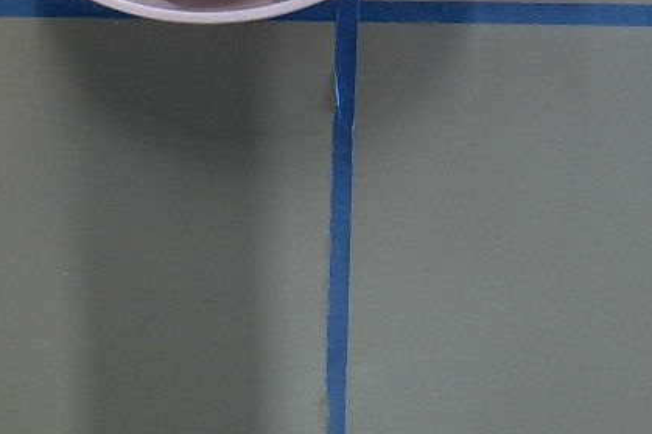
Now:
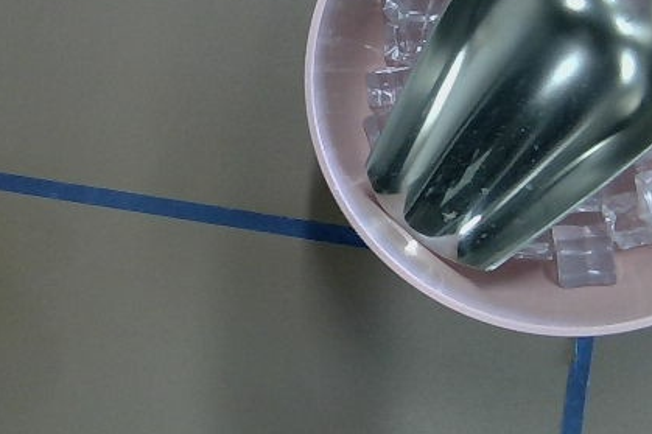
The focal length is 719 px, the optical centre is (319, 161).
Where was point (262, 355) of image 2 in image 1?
[8, 151]
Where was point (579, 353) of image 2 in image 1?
[341, 98]
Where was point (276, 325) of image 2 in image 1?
[18, 116]
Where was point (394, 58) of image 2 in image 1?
out of view
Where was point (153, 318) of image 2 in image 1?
out of view
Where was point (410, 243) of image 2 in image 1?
out of view
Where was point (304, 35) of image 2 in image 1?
out of view
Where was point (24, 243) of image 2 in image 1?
out of view
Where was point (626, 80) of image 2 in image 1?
out of view
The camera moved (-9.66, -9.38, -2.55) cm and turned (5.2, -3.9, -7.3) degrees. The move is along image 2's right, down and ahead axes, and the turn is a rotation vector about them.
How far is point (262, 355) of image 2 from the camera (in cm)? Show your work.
In image 1: (8, 151)
Lens distortion: small
Without the rotation = (8, 151) rotated by (-5.2, 3.9, 7.3) degrees = (64, 180)
Disparity in x = 64 - 262 = -198 px
Pixels from centre = 64 - 319 = -255 px
Depth = (focal length * move right - pixels from centre * move ahead) / disparity = (719 * (-9.66) - (-255) * (-2.55)) / (-198) = (-6945.54 - 650.25) / (-198) = -7595.79 / (-198) = 38.4 cm
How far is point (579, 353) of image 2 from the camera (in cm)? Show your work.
In image 1: (341, 98)
Lens distortion: small
Without the rotation = (341, 98) rotated by (-5.2, 3.9, 7.3) degrees = (394, 170)
Disparity in x = 394 - 579 = -185 px
Pixels from centre = 394 - 319 = 75 px
Depth = (focal length * move right - pixels from centre * move ahead) / disparity = (719 * (-9.66) - 75 * (-2.55)) / (-185) = (-6945.54 - (-191.25)) / (-185) = -6754.29 / (-185) = 36.5 cm
